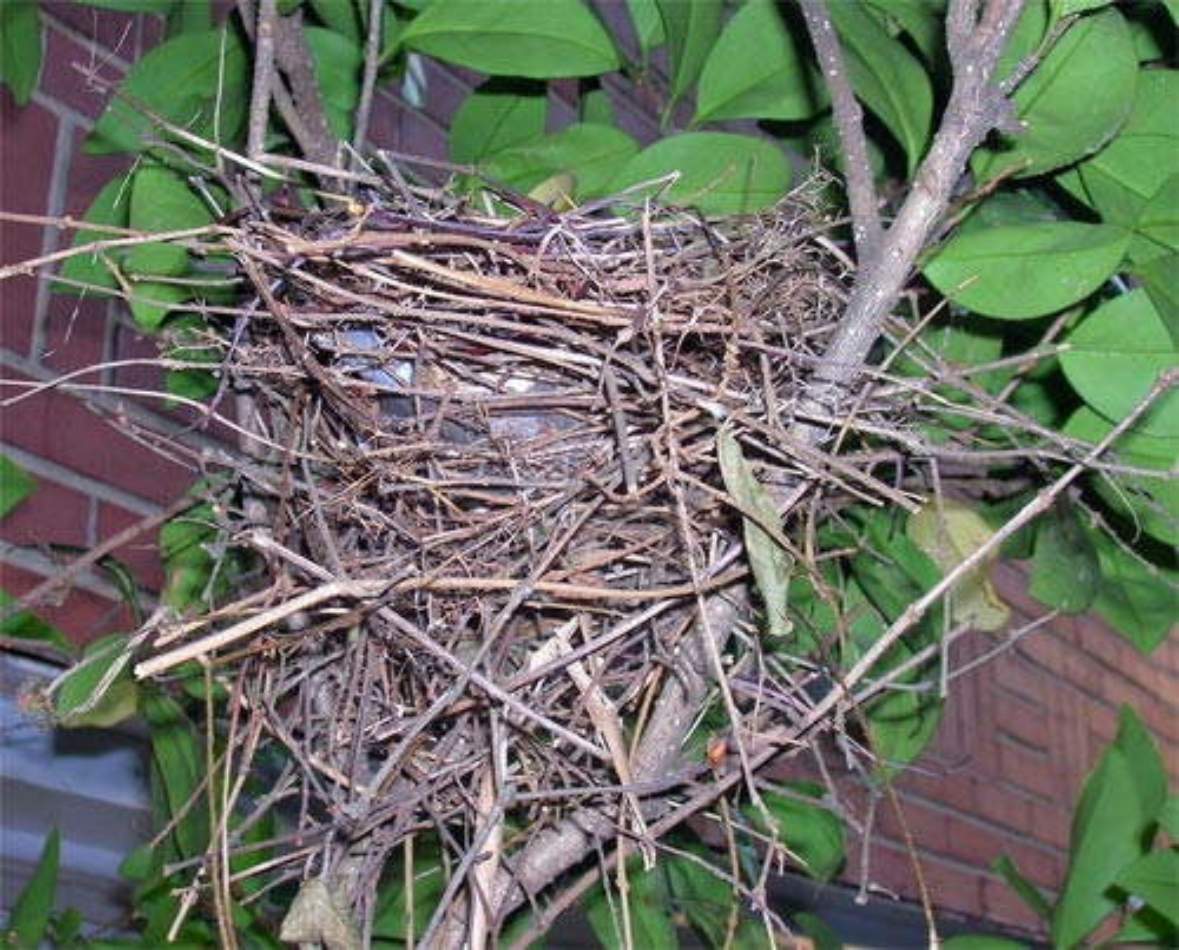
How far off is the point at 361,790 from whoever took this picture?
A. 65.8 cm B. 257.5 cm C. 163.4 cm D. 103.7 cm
A. 65.8 cm
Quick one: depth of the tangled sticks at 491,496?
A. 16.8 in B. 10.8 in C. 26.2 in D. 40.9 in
C. 26.2 in
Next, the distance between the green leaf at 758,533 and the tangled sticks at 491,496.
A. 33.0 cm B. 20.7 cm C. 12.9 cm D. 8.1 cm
D. 8.1 cm
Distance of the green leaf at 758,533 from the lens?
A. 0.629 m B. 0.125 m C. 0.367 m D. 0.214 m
A. 0.629 m
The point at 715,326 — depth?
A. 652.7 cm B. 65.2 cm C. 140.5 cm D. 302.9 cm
B. 65.2 cm
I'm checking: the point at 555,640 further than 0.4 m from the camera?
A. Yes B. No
A. Yes
